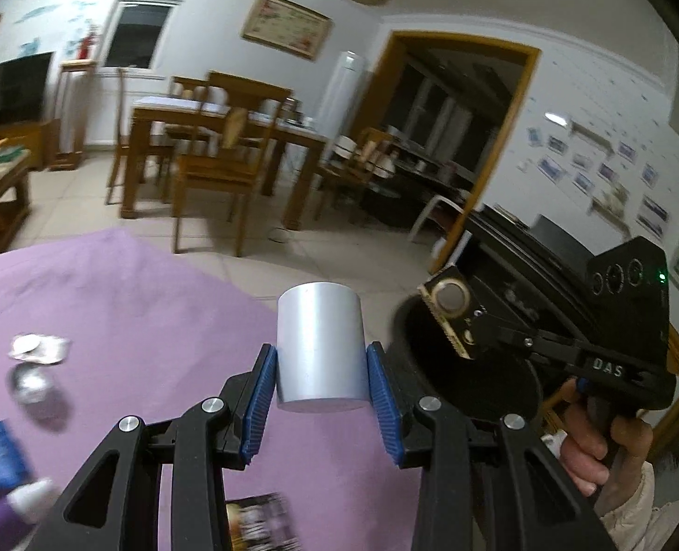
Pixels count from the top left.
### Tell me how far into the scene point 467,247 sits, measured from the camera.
Roughly 1.990 m.

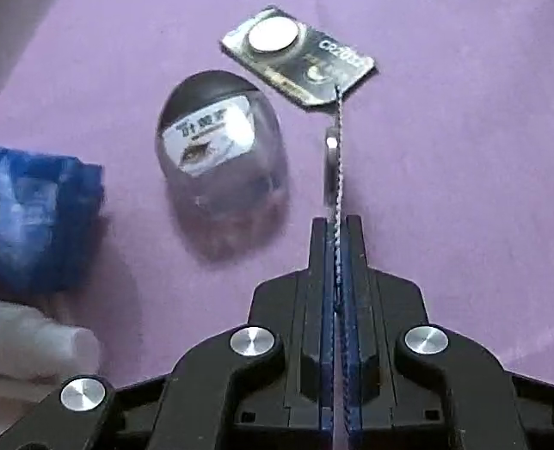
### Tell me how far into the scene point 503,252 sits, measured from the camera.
Roughly 0.129 m.

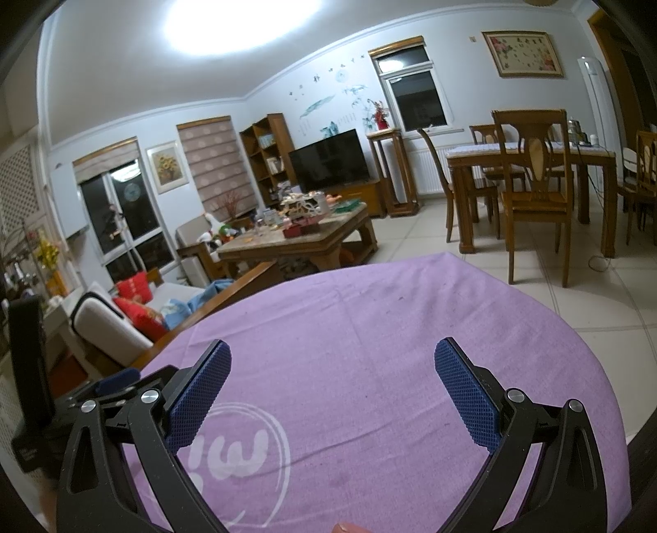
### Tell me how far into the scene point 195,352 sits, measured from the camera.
Roughly 0.324 m.

